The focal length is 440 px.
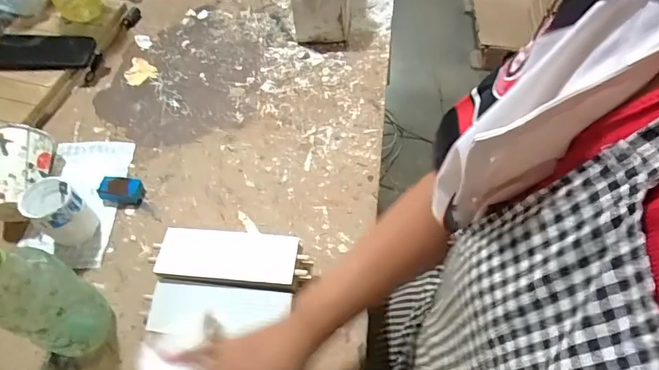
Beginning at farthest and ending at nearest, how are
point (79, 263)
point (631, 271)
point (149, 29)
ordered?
point (149, 29) > point (79, 263) > point (631, 271)

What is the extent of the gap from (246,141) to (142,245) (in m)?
0.232

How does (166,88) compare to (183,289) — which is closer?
(183,289)

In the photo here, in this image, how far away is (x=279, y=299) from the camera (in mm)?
548

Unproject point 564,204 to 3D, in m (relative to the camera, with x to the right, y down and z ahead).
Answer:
(0.120, 0.010, 0.226)

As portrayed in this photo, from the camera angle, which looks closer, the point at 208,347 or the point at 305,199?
the point at 208,347

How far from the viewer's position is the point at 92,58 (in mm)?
861

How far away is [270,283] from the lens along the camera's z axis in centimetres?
55.0

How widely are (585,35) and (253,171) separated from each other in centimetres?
54.4

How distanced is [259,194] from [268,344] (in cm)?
28.8

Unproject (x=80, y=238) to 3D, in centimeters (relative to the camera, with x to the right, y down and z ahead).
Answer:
(-36.1, 7.7, 64.4)

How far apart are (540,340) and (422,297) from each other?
0.345 m

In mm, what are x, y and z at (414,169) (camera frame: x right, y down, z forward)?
(342, -65, 1785)

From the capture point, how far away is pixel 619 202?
0.196 metres

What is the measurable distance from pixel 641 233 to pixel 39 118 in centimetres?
88.8

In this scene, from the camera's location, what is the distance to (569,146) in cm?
24.2

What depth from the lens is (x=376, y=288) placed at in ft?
1.443

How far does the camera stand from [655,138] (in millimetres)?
191

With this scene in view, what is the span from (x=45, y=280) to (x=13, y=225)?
0.888 feet

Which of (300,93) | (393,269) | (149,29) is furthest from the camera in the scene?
(149,29)

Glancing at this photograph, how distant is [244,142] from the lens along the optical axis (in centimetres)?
74.4

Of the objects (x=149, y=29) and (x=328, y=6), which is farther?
(x=149, y=29)

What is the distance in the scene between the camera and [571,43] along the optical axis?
23.4cm
